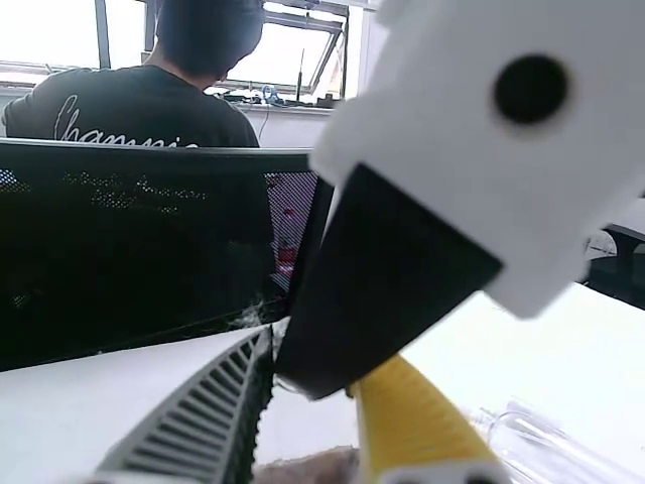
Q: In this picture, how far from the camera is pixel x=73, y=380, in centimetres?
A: 40.6
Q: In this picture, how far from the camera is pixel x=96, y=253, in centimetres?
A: 52.5
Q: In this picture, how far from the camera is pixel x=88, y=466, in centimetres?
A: 31.5
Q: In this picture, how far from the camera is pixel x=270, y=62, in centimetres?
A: 185.2
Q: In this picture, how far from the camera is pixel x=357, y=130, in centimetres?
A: 6.6
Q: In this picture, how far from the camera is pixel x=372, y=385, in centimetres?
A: 10.8
